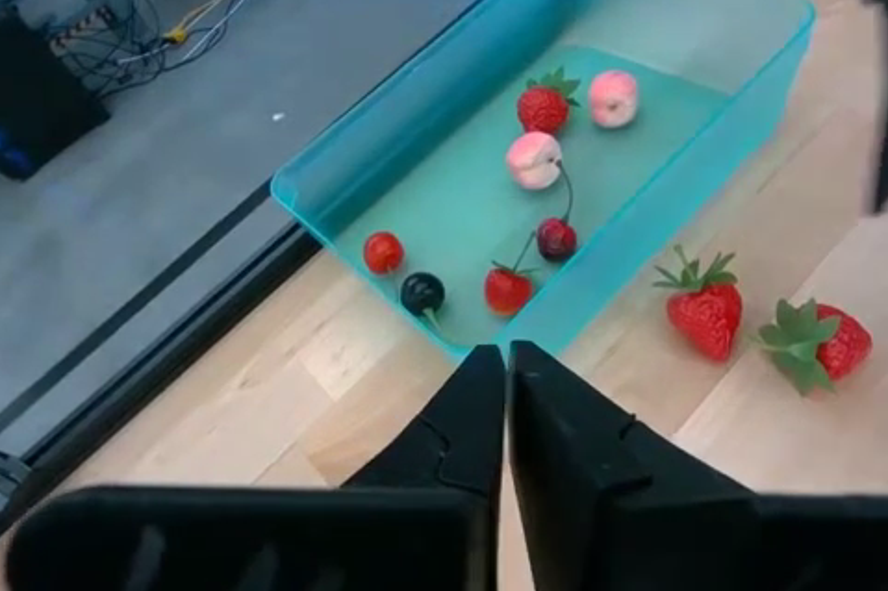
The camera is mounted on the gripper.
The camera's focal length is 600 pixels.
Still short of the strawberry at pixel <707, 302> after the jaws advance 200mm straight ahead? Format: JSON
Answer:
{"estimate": false}
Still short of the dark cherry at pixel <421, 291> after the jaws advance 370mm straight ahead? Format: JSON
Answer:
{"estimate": false}
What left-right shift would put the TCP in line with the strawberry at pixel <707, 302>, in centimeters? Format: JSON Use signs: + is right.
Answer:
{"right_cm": 11.3}
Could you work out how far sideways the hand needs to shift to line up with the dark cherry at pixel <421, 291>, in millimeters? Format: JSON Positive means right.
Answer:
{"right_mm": -17}
